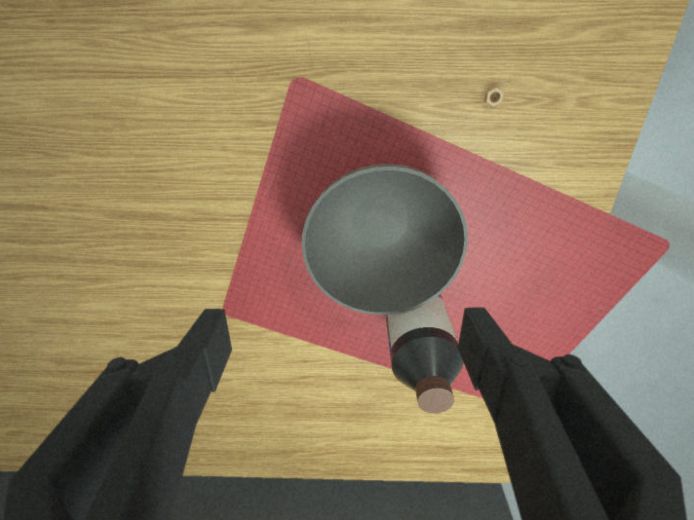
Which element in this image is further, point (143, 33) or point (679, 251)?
point (679, 251)

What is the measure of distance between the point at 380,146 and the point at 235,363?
0.324 meters

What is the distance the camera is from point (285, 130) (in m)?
0.329

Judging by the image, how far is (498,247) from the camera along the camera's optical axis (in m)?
0.381

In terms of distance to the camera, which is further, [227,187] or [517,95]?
[227,187]

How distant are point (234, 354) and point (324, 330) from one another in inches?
4.82

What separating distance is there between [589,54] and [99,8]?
39.3cm

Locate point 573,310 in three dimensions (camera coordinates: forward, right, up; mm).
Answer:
(418, 258, -57)

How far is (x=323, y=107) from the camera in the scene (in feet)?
1.047

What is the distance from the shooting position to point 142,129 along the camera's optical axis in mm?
332

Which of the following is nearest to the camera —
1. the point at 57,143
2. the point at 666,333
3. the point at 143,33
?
the point at 143,33

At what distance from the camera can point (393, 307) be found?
13.83 inches

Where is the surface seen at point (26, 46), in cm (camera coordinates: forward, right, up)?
(30.2, -26.5, 17.7)

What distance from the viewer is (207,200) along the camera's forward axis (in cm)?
36.4

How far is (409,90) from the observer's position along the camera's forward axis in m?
0.312

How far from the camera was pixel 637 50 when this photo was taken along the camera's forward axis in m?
0.295

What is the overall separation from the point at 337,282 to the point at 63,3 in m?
0.318
